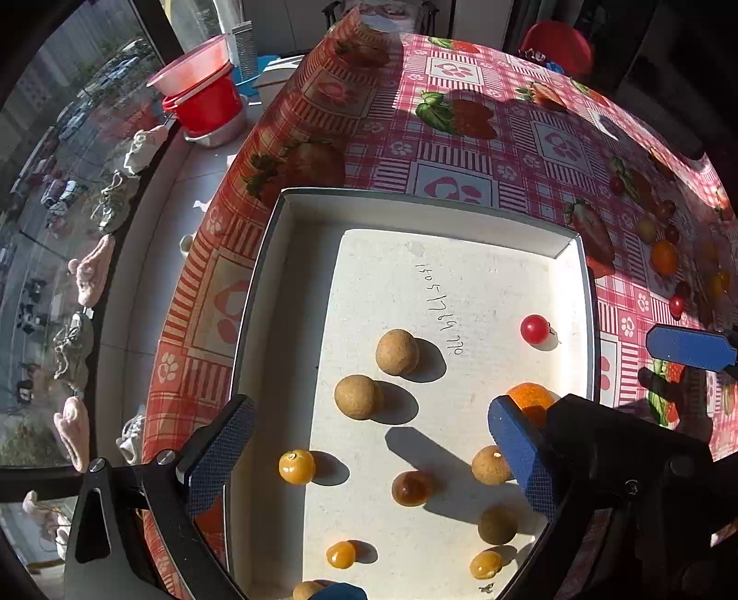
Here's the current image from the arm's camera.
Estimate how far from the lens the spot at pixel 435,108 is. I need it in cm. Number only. 23.7
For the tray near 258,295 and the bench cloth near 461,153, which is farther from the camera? bench cloth
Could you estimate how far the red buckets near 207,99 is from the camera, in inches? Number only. 28.9
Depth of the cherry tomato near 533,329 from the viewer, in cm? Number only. 16.0
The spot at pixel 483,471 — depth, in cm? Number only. 13.4
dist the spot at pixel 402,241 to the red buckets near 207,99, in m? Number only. 1.168
